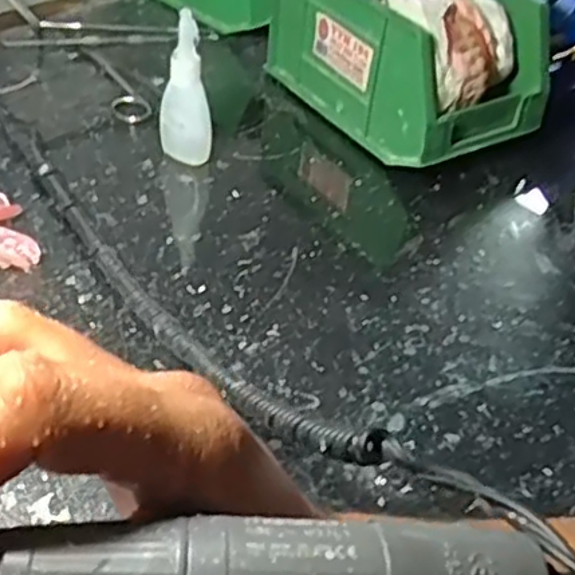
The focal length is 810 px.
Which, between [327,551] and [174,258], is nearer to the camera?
[327,551]

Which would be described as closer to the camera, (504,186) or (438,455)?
(438,455)

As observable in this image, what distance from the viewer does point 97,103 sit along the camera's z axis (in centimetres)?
54.8

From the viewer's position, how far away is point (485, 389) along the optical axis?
378 millimetres

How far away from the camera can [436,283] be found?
0.440m

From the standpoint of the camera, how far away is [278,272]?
1.424 ft

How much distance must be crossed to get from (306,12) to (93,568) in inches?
18.17

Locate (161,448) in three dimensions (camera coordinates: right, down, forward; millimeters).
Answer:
(-25, 32, 161)

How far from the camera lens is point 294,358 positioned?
1.264 feet

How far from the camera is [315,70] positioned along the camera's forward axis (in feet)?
1.842

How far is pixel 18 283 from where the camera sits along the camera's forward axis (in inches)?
16.05

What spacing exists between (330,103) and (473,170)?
0.108 metres

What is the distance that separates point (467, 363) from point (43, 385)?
280 mm

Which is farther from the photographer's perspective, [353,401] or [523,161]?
[523,161]

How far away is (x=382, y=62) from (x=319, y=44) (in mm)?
63

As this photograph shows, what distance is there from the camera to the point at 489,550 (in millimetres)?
163

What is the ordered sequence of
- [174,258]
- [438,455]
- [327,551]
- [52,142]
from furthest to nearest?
[52,142] > [174,258] > [438,455] > [327,551]

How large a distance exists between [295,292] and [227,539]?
26.9cm

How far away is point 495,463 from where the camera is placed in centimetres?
34.7

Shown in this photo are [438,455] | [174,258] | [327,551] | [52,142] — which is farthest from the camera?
[52,142]

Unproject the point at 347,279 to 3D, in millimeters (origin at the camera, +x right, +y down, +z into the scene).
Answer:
(31, -4, 434)

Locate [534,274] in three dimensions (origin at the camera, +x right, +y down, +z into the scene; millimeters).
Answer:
(132, -6, 451)

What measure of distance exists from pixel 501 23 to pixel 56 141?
0.279m
